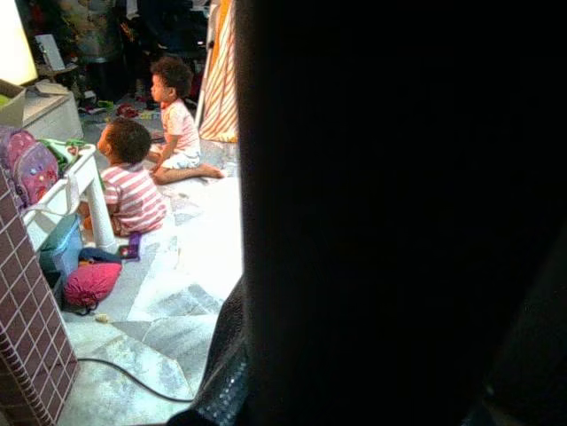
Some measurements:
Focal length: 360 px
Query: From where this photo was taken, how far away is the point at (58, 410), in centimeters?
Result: That's 83.7 centimeters.
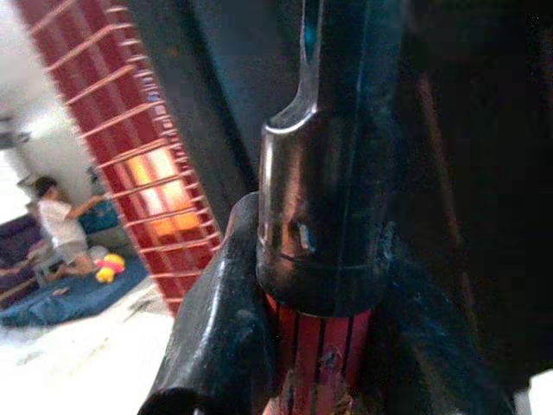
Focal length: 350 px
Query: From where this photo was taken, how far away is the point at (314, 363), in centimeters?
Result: That's 6.3 centimeters.
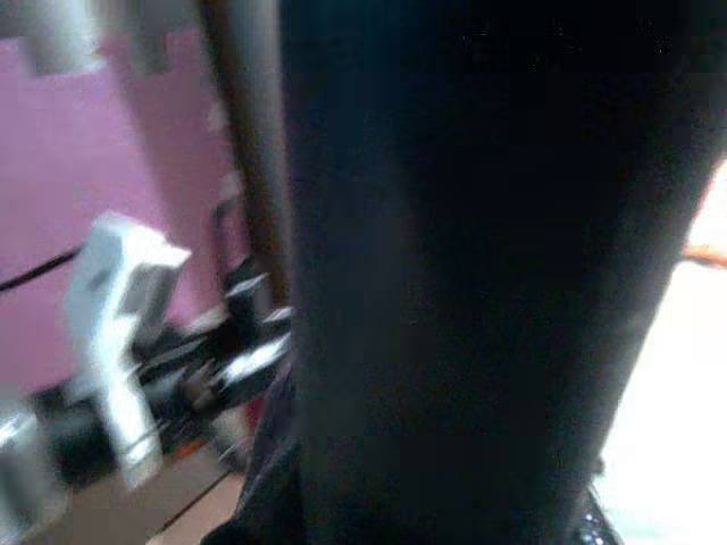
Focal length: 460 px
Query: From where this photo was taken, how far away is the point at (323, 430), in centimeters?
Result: That's 6.6 centimeters.
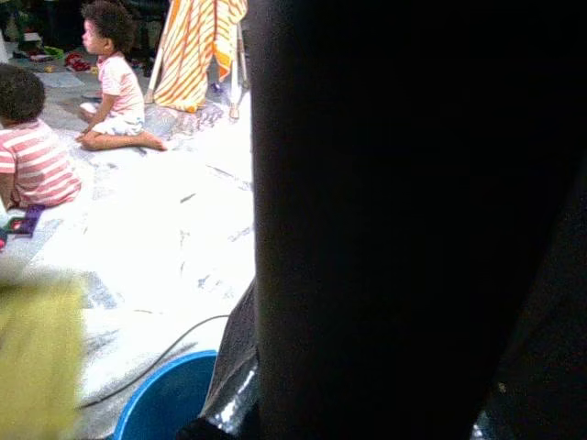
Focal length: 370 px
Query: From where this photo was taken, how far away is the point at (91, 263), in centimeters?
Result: That's 112.3 centimeters.
